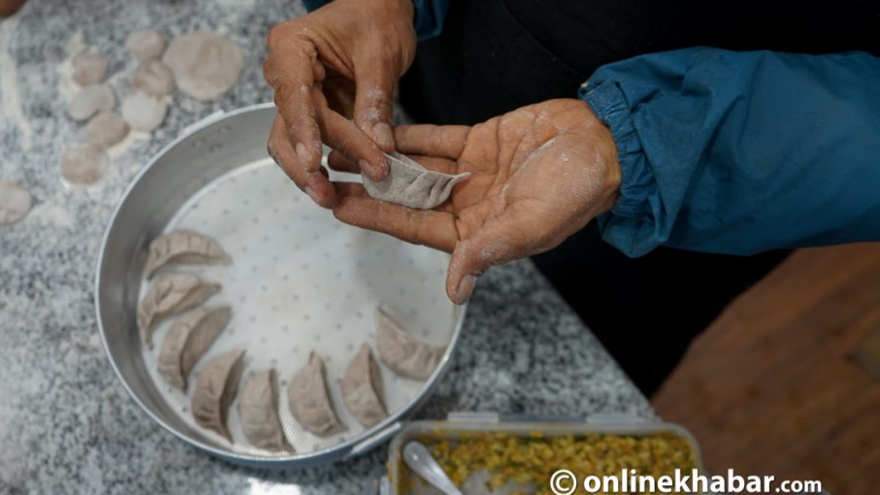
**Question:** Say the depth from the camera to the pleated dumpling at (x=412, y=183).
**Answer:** Close to 24.7 in.

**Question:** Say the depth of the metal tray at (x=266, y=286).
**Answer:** Close to 29.9 in.

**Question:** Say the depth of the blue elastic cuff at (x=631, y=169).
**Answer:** Close to 23.9 in.

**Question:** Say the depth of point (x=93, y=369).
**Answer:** Close to 29.8 in.

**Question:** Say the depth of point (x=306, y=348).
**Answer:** Close to 29.2 in.

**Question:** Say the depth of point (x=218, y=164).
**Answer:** Close to 31.5 in.

